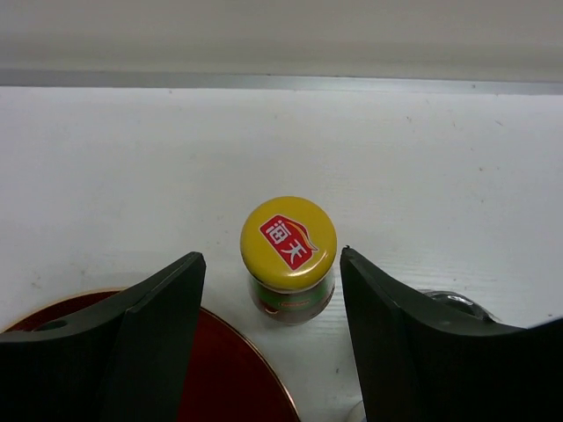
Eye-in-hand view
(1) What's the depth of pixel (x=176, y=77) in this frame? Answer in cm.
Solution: 37.6 cm
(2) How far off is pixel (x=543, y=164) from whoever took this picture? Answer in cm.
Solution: 32.9 cm
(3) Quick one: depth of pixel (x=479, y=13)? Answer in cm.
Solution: 29.6 cm
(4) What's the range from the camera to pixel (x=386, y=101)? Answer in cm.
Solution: 35.6 cm
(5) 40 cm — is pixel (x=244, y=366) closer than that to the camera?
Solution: yep
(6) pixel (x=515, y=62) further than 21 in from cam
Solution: nope
